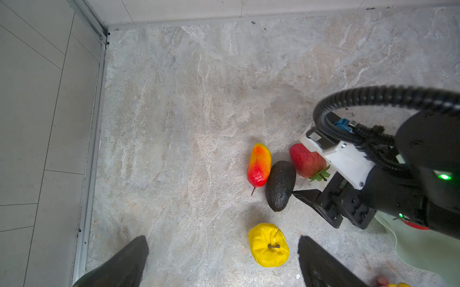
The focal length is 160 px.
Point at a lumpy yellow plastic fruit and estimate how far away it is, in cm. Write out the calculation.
Location: (266, 236)
Opposite edges: (251, 251), (285, 239)
Apparent size = sqrt((285 - 251)^2 + (251 - 239)^2) = 36 px
Actual size ≈ 6.1 cm
Distance = focal length * actual size / apparent size = 160 * 6.1 / 36 = 27.1 cm
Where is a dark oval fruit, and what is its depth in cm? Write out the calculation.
Location: (281, 177)
Opposite edges: (272, 209), (287, 161)
Apparent size = sqrt((287 - 272)^2 + (209 - 161)^2) = 50 px
Actual size ≈ 9.0 cm
Distance = focal length * actual size / apparent size = 160 * 9.0 / 50 = 28.8 cm
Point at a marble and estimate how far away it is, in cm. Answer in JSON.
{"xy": [211, 89], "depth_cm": 38.3}
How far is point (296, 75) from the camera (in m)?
0.39
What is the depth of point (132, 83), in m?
0.39
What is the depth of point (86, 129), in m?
0.39
